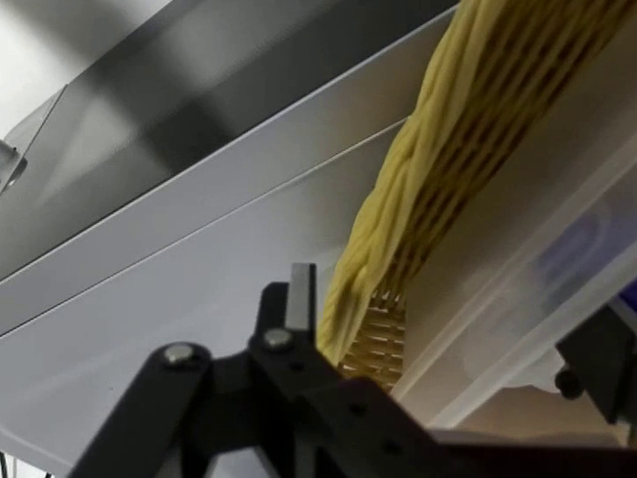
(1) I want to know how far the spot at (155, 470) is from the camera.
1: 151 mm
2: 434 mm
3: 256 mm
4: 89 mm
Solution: 4
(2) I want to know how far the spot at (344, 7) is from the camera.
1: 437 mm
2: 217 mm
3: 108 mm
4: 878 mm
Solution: 2
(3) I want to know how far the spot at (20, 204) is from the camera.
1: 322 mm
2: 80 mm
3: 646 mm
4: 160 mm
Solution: 1
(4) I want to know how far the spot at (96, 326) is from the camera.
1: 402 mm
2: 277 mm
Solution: 2
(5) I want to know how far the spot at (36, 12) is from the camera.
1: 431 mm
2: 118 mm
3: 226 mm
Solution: 1
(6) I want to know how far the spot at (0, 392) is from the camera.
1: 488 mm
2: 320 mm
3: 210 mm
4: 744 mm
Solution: 2
